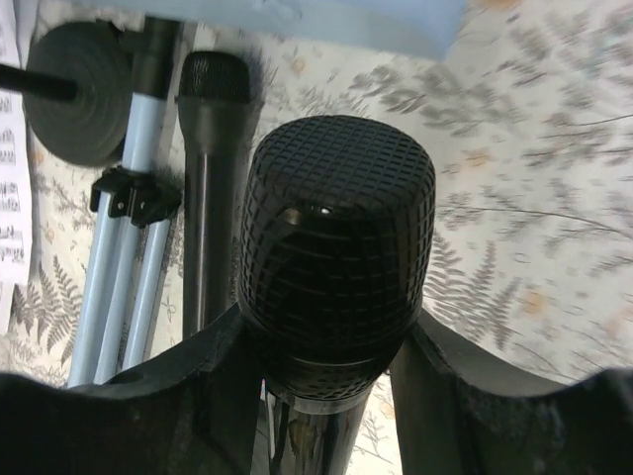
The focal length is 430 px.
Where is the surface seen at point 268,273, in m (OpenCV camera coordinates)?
(-0.009, 0.007, 0.078)

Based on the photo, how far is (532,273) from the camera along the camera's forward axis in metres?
0.26

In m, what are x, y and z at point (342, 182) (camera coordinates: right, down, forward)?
(0.004, -0.009, 0.070)

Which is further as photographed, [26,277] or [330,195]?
[26,277]

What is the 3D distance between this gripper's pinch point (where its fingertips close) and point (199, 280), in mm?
169

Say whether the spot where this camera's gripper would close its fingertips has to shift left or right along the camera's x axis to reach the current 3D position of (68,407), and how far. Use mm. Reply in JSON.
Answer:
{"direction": "left", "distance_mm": 28}

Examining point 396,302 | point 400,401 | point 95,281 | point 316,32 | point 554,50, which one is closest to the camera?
point 396,302

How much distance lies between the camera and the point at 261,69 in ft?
0.97

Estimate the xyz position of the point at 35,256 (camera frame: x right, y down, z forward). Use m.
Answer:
(-0.248, 0.017, 0.382)

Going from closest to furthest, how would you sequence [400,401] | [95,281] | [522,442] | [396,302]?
[522,442], [396,302], [400,401], [95,281]

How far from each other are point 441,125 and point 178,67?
190mm

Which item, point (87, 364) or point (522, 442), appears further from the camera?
point (87, 364)

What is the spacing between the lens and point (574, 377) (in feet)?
0.85

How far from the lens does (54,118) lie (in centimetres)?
33.0

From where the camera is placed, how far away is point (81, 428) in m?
0.04

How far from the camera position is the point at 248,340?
0.361ft

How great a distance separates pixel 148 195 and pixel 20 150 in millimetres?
154

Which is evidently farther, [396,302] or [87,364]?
[87,364]

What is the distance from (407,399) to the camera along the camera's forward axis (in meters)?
0.10

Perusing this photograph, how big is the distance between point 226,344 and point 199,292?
0.21 meters

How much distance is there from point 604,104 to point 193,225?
10.21 inches

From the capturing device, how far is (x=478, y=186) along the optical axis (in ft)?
0.86

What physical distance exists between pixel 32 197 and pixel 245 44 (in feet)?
0.76

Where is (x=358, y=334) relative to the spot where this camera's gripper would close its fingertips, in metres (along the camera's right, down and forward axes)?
(0.004, -0.002, -0.069)

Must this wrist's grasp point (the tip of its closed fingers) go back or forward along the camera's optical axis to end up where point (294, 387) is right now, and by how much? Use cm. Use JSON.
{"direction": "back", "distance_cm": 5.3}

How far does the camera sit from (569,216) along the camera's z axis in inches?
9.81

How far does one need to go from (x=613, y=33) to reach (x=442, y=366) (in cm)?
24.9
